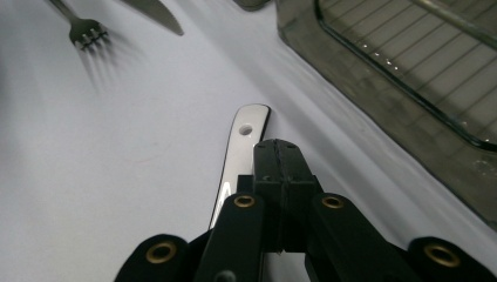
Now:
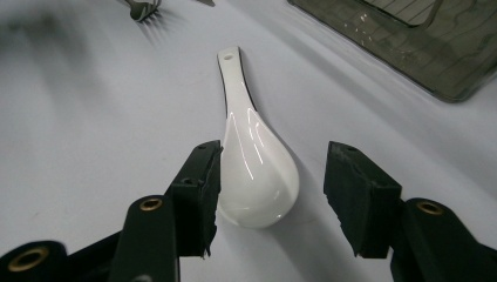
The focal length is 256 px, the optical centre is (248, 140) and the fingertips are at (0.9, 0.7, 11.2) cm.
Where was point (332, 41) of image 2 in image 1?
[340, 111]
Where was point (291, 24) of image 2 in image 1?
[285, 76]
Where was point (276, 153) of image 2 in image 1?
out of view
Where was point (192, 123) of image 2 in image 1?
[139, 229]
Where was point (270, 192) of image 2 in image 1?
out of view
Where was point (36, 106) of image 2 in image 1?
out of view
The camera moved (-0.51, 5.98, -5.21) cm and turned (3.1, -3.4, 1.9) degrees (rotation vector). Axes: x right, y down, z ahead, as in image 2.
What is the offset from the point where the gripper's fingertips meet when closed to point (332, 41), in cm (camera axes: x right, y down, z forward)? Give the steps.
Match in image 1: (340, 111)
Lens distortion: small
Corrected for the turn = (340, 111) rotated by (-3.1, 3.4, -1.9) degrees = (356, 121)
Parallax in y = 121 - 41 = 80 px
Pixels from centre = 121 - 140 = -19 px
Depth = (focal length * move down - pixels from centre * move ahead) / parallax = (256 * 5.98 - (-19) * (-5.21)) / 80 = (1530.88 - 98.99) / 80 = 1431.89 / 80 = 17.9 cm
Right of the camera = (x - centre x) * depth / focal length = (332 - 248) * 17.9 / 256 = 5.9 cm
Down from the camera = (y - centre y) * depth / focal length = (41 - 140) * 17.9 / 256 = -6.9 cm
Offset = (right, down, depth) - fingertips = (5.9, -6.9, 17.9) - (0.9, 0.7, 11.2) = (5.0, -7.6, 6.7) cm
Between the fingers? no
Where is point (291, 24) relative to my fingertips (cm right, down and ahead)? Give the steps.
Match in image 1: (285, 76)
Lens distortion: small
Corrected for the turn = (285, 76) rotated by (-3.1, 3.4, -1.9) degrees = (298, 89)
Parallax in y = 89 - 24 = 65 px
Pixels from centre = 89 - 140 = -51 px
Depth = (focal length * move down - pixels from centre * move ahead) / parallax = (256 * 5.98 - (-51) * (-5.21)) / 65 = (1530.88 - 265.71) / 65 = 1265.17 / 65 = 19.5 cm
Right of the camera = (x - centre x) * depth / focal length = (291 - 248) * 19.5 / 256 = 3.3 cm
Down from the camera = (y - centre y) * depth / focal length = (24 - 140) * 19.5 / 256 = -8.8 cm
Offset = (right, down, depth) - fingertips = (3.3, -8.8, 19.5) - (0.9, 0.7, 11.2) = (2.4, -9.5, 8.3) cm
Between the fingers? no
